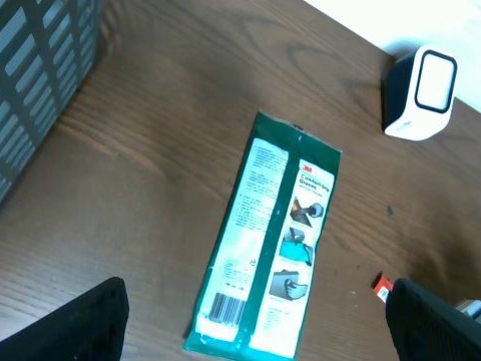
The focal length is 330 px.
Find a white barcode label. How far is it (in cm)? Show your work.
Location: (226, 310)
Edges: (213, 306), (241, 315)
Apparent span = sqrt((241 - 213)^2 + (315 - 306)^2) = 29 px
Physical span ≈ 3.5 cm
Depth = focal length * physical span / apparent span = 330 * 3.5 / 29 = 39.8 cm
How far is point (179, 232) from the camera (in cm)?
37.6
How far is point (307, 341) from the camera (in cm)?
40.7
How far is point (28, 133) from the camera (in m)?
0.277
